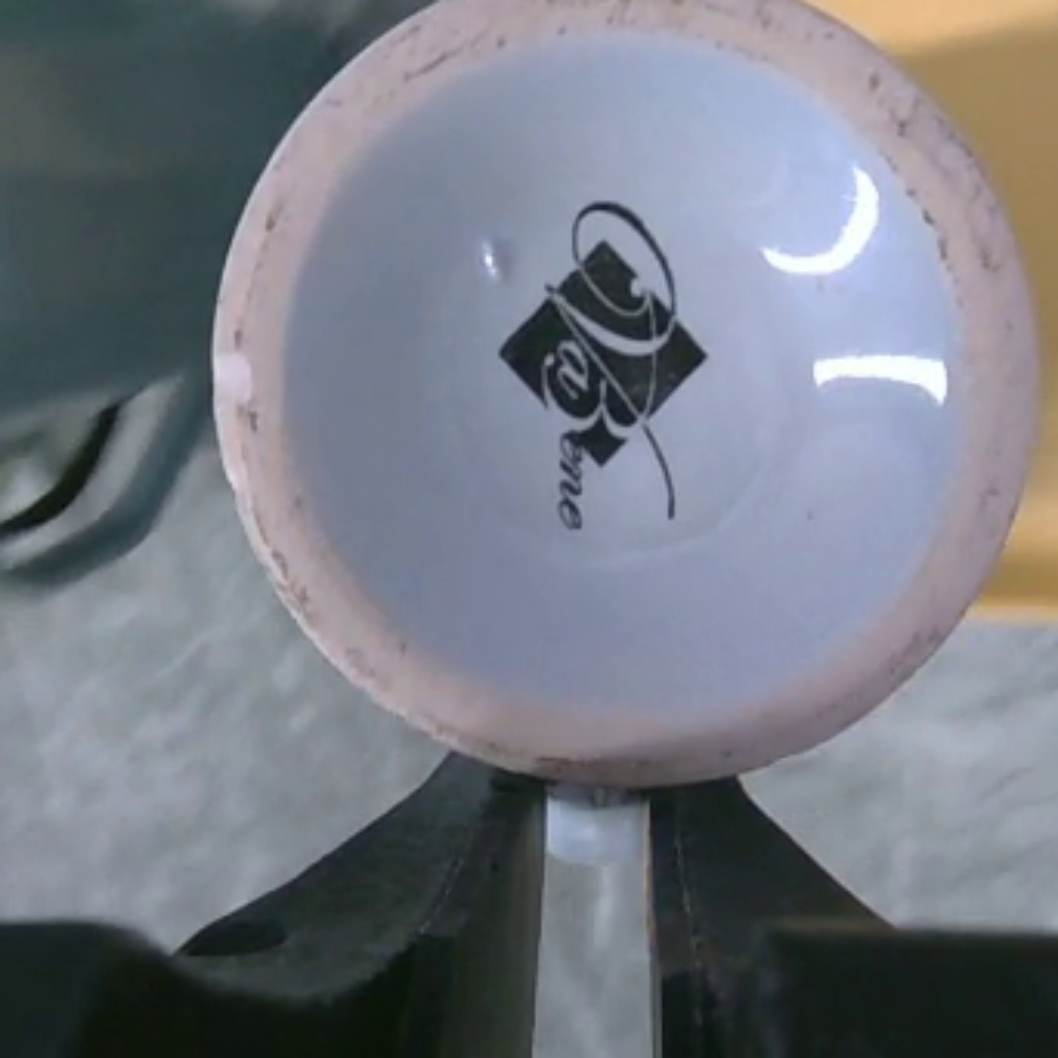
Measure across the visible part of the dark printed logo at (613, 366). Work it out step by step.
True size: about 1.3 cm
Edges: (535, 395), (690, 340)
Size in the image = sqrt((690 - 535)^2 + (395 - 340)^2) = 164 px
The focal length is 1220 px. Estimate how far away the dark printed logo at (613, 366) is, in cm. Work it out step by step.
Depth = focal length * true size / size in the image = 1220 * 1.3 / 164 = 9.7 cm
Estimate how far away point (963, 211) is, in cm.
9.2
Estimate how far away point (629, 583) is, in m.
0.102
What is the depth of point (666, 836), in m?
0.095
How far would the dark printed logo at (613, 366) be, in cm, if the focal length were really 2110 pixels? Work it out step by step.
Depth = focal length * true size / size in the image = 2110 * 1.3 / 164 = 16.7 cm
